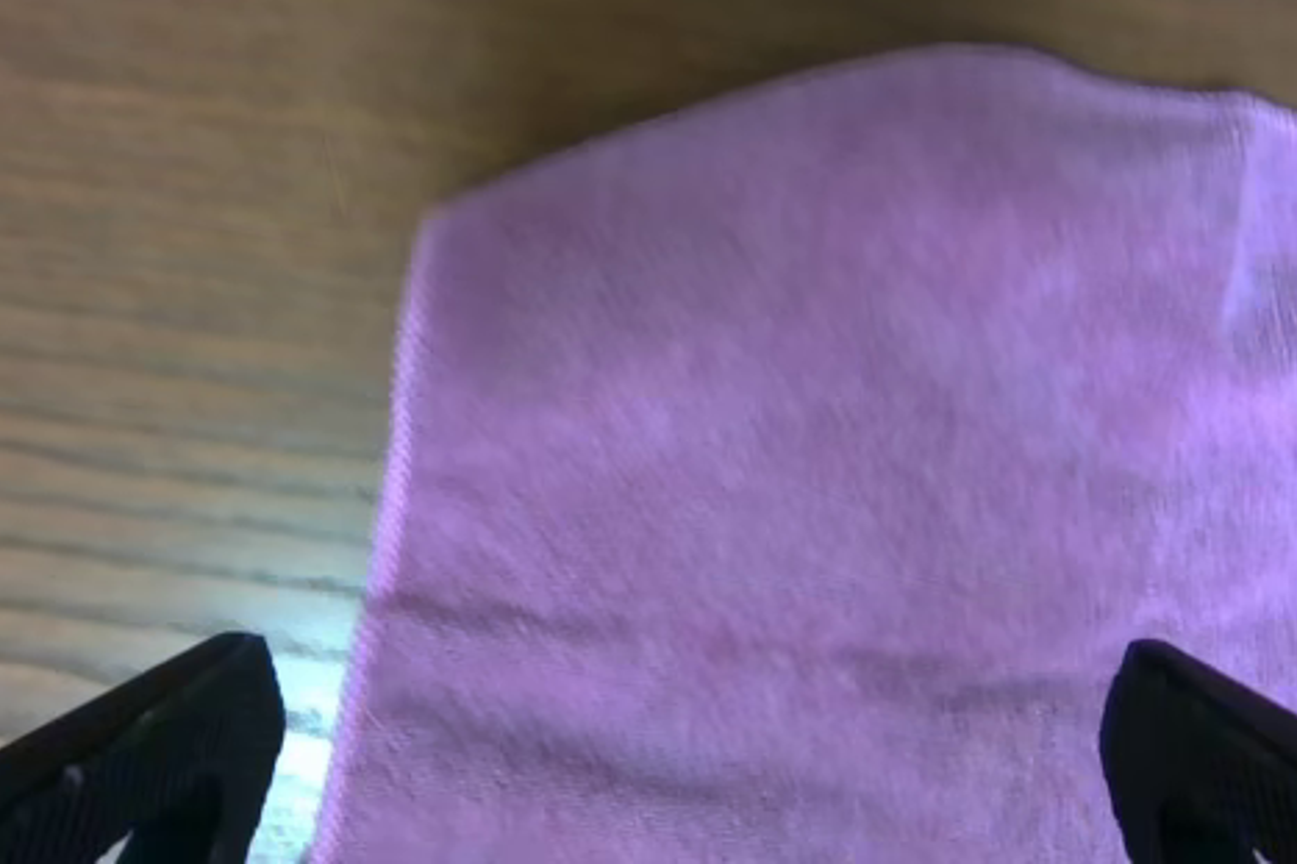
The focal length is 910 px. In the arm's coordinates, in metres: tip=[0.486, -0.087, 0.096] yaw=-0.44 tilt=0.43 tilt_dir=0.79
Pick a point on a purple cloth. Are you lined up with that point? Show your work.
Purple cloth: at (976, 362)
Spot straight below the gripper: (610, 494)
Offset right in the picture ≈ 0.083 m
Offset up in the picture ≈ 0.029 m
Picture right, in the arm's axes = (cos(yaw), sin(yaw)) = (cos(-0.44), sin(-0.44)) = (0.905, -0.426)
Picture up, in the arm's axes = (-sin(yaw), cos(yaw)) = (0.426, 0.905)
Move = offset right * picture right + offset up * picture up = 0.083 * (0.905, -0.426) + 0.029 * (0.426, 0.905) = (0.087, -0.009) m
Goal = tip + move = (0.486, -0.087) + (0.087, -0.009) = (0.573, -0.096) m
Distance to move = sqrt(0.087^2 + (-0.009)^2) = 0.087 m
Lined up (within 0.02 m)? 0.087 >= 0.02, so no
